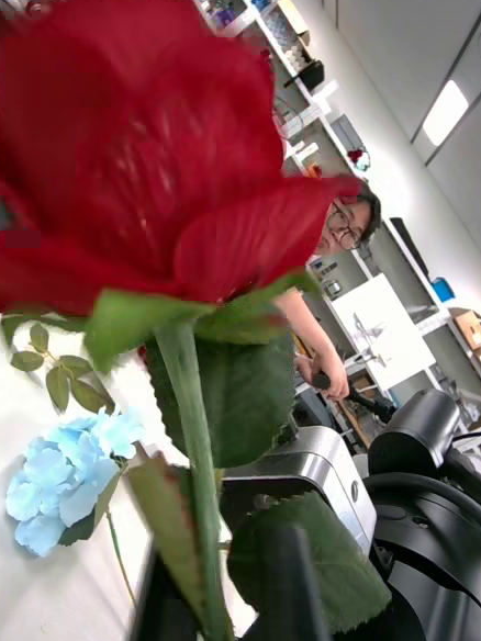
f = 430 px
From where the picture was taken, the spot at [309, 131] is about 5540 mm away.
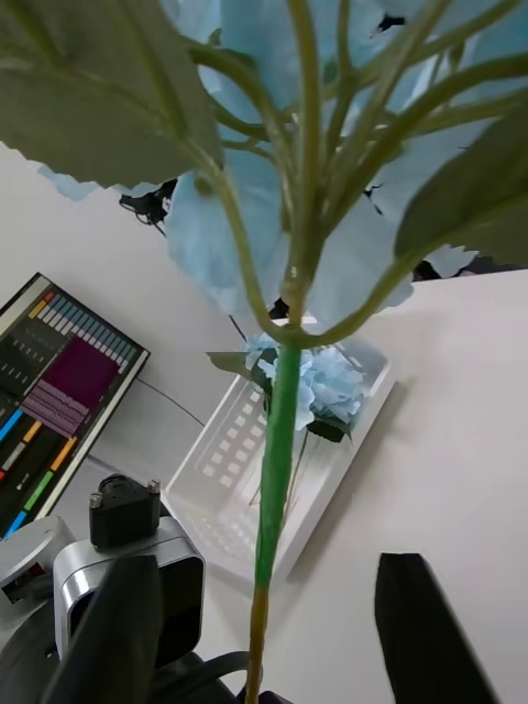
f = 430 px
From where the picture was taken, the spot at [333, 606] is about 469 mm away.
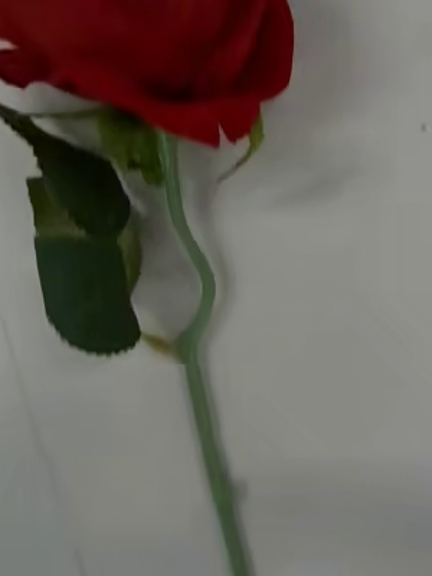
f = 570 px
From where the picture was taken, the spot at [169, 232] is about 193 mm away.
